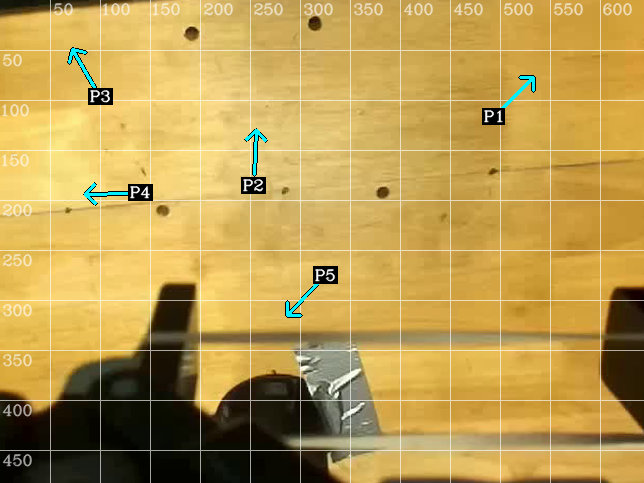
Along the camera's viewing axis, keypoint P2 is 52 cm out.
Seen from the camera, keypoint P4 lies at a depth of 54 cm.
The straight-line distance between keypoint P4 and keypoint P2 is 13 cm.
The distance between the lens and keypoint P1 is 51 cm.
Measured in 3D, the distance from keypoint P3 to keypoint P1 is 30 cm.
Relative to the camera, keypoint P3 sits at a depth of 49 cm.
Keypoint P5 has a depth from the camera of 60 cm.
